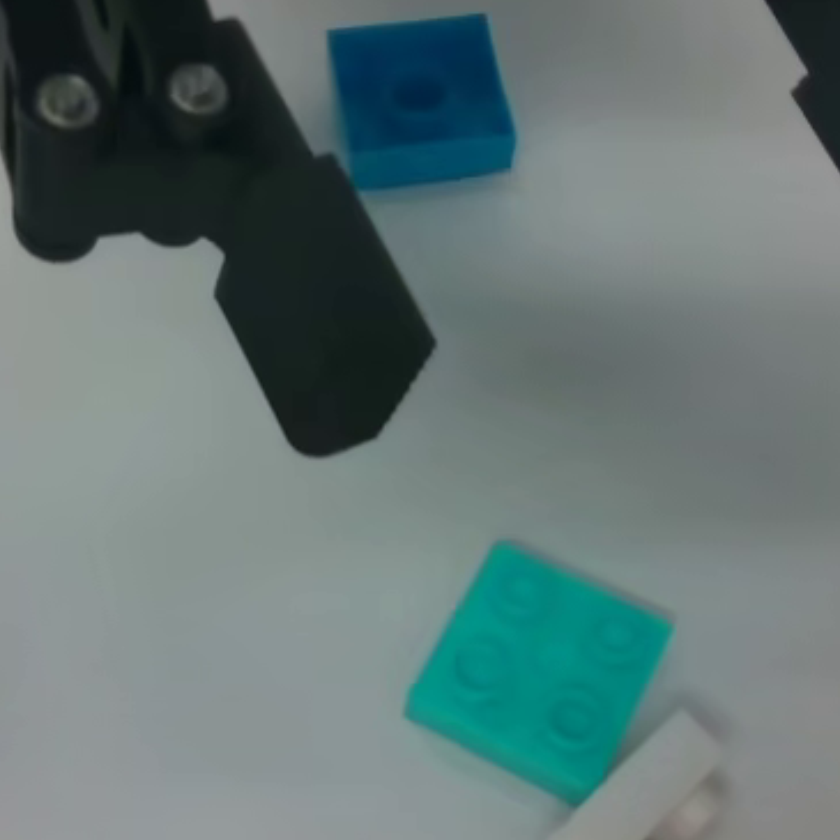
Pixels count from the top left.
Query: width of the teal block at pixel (546,659)?
Result: around 3.1 cm
Query: Give your best guess for how wide the blue block at pixel (422,102) is.
Result: around 3.1 cm
Query: Which is at less depth: the blue block at pixel (422,102) or the white block at pixel (659,792)?
Result: the white block
